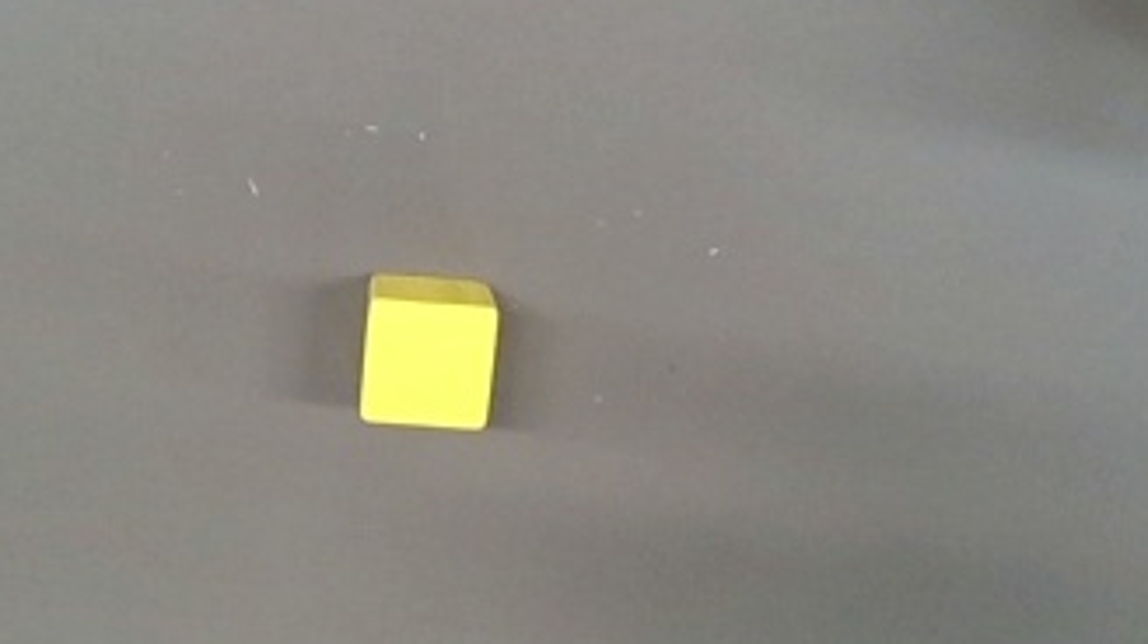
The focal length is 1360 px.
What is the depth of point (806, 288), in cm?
57.1
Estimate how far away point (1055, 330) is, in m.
0.577
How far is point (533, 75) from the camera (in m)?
0.553
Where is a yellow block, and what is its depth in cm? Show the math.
Pixel: (428, 330)
Opposite edges: (365, 346), (494, 357)
Size in pixels = sqrt((494 - 365)^2 + (357 - 346)^2) = 129 px
Physical size ≈ 5.0 cm
Depth = focal length * physical size / size in pixels = 1360 * 5.0 / 129 = 52.7 cm
